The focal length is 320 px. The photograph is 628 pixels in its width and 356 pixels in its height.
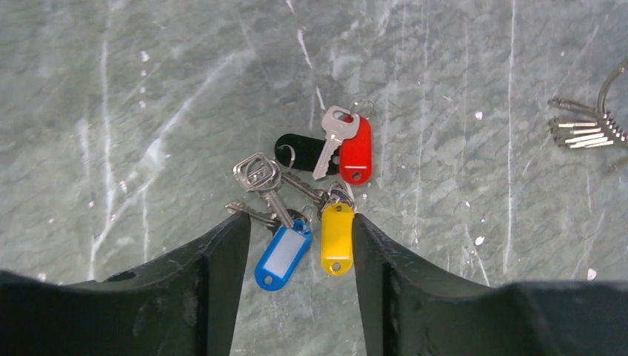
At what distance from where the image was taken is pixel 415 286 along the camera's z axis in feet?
0.218

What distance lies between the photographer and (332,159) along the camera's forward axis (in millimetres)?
216

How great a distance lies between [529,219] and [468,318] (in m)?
0.249

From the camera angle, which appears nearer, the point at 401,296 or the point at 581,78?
the point at 401,296

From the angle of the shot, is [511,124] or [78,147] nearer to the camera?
[78,147]

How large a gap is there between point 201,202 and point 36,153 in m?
0.098

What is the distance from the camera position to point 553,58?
0.259 meters

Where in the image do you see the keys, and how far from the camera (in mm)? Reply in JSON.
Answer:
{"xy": [319, 197], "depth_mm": 214}

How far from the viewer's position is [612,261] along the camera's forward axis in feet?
0.854

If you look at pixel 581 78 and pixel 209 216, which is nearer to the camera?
pixel 209 216

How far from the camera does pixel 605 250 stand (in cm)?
25.9

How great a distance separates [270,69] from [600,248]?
0.976 ft

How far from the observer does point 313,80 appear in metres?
0.219

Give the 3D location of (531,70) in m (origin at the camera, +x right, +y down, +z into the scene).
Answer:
(0.175, -0.088, 0.254)

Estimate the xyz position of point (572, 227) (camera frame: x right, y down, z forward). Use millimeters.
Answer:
(208, 38, 254)

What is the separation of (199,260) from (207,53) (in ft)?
0.532

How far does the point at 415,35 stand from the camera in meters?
0.236

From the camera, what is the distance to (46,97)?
0.187 m
